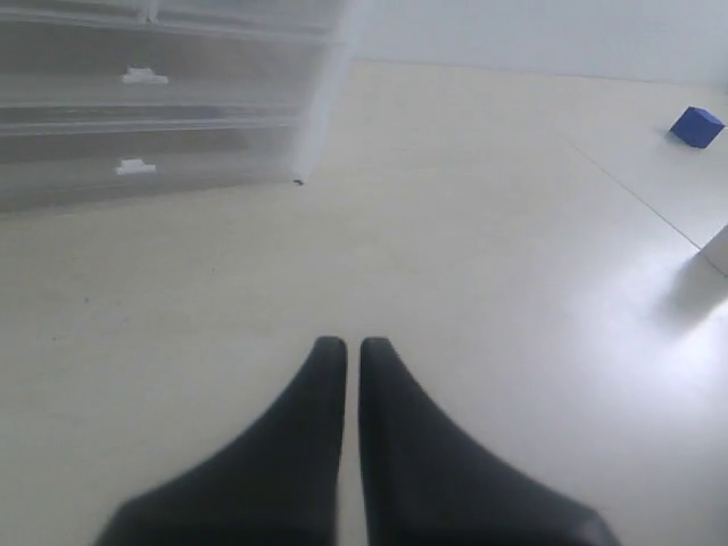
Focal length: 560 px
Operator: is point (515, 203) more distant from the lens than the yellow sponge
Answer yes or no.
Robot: no yellow sponge visible
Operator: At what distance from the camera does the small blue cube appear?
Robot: about 111.0 cm
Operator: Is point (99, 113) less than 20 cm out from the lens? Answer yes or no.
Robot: no
